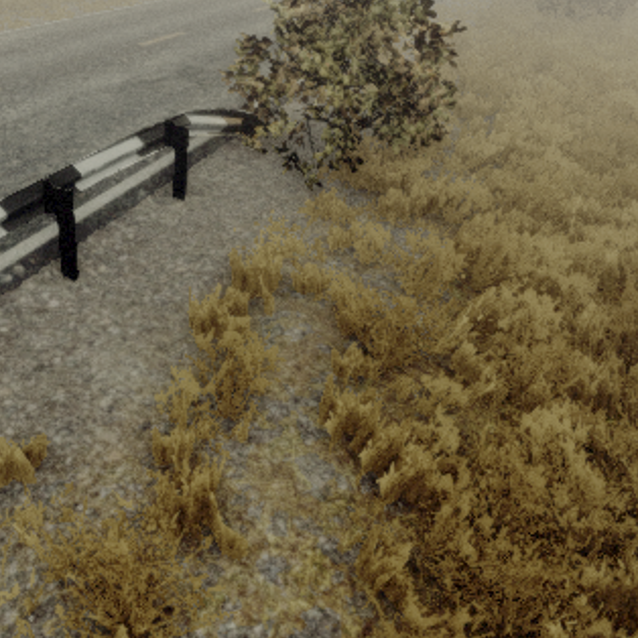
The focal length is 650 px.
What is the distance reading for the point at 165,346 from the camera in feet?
16.5

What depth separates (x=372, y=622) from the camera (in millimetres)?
3633

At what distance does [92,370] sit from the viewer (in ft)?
15.4

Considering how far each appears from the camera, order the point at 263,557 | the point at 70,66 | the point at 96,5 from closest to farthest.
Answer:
the point at 263,557 → the point at 70,66 → the point at 96,5

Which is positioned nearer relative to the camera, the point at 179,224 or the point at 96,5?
the point at 179,224

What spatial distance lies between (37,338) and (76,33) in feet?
35.9

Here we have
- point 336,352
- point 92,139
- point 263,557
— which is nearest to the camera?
point 263,557

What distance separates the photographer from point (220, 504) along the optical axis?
156 inches

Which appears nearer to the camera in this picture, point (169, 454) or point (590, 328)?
point (169, 454)

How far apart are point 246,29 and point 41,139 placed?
28.4 ft

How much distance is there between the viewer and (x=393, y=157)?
8293 millimetres

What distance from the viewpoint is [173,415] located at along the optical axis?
437cm

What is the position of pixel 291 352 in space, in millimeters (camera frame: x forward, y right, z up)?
(5148, -235, -217)

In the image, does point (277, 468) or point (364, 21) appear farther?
point (364, 21)

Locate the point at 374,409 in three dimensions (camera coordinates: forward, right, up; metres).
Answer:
(4.30, 0.32, -0.52)

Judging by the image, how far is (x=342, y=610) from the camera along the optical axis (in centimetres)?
363

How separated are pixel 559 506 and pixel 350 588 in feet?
4.33

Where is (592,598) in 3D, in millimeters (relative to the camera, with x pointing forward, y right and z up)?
(3945, 1392, -1393)

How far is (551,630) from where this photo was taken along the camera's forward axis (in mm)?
3526

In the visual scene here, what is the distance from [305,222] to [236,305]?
1915 mm

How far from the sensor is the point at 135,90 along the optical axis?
974 centimetres

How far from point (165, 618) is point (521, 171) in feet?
22.5

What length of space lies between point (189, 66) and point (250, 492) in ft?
31.0
